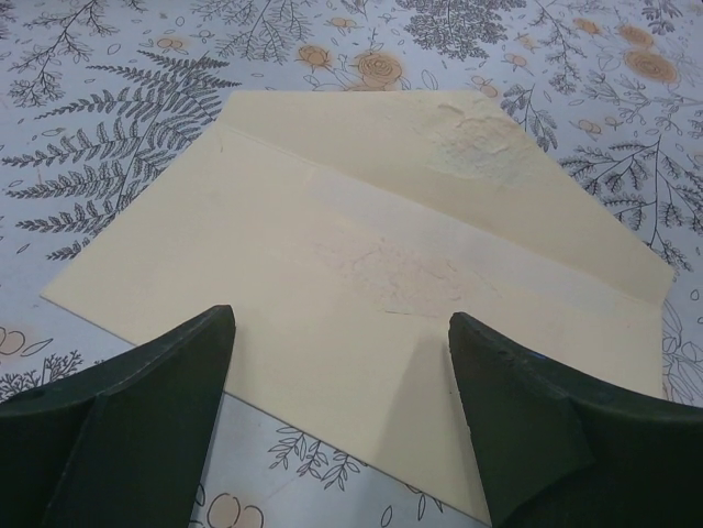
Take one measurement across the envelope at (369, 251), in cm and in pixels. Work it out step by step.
Physical size ≈ 21.5 cm
Edge pixels: (182, 155), (645, 393)
Apparent size = √((645 − 182)² + (393 − 155)²) = 521 px
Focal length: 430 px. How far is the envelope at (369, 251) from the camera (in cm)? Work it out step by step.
Distance = focal length × physical size / apparent size = 430 × 21.5 / 521 = 17.7 cm
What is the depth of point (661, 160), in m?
0.244
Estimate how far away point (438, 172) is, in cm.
20.9
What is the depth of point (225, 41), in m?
0.250
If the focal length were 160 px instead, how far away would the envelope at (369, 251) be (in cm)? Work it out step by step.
Distance = focal length × physical size / apparent size = 160 × 21.5 / 521 = 6.6 cm
